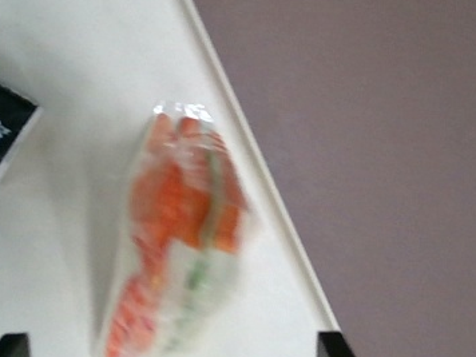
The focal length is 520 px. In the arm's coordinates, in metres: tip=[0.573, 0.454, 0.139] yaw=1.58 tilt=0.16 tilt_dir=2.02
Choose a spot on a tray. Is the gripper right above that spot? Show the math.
Tray: pixel (43, 16)
Where the gripper would land: (168, 284)
Error right in the image ~ -0.061 m
Error up in the image ~ 0.128 m
Image right, in the arm's axes = (cos(yaw), sin(yaw)) = (cos(1.58), sin(1.58)) = (-0.009, 1.000)
Image up, in the arm's axes = (-sin(yaw), cos(yaw)) = (-1.000, -0.009)
Move = error right * image right + error up * image up = -0.061 * (-0.009, 1.000) + 0.128 * (-1.000, -0.009) = (-0.127, -0.062) m
Goal = tip + move = (0.573, 0.454) + (-0.127, -0.062) = (0.446, 0.392) m
Length of the move = sqrt((-0.127)**2 + (-0.062)**2) = 0.141 m
Lined up (within 0.02 m)? 0.141 >= 0.02, so no
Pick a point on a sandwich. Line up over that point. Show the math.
Sandwich: pixel (177, 241)
Where the gripper would land: (168, 284)
Error right in the image ~ 0.003 m
Error up in the image ~ 0.020 m
Image right, in the arm's axes = (cos(yaw), sin(yaw)) = (cos(1.58), sin(1.58)) = (-0.009, 1.000)
Image up, in the arm's axes = (-sin(yaw), cos(yaw)) = (-1.000, -0.009)
Move = error right * image right + error up * image up = 0.003 * (-0.009, 1.000) + 0.020 * (-1.000, -0.009) = (-0.020, 0.003) m
Goal = tip + move = (0.573, 0.454) + (-0.020, 0.003) = (0.553, 0.457) m
Length of the move = sqrt((-0.020)**2 + 0.003**2) = 0.02022 m
Already lined up (within 0.02 m)? 0.02022 >= 0.02, so no
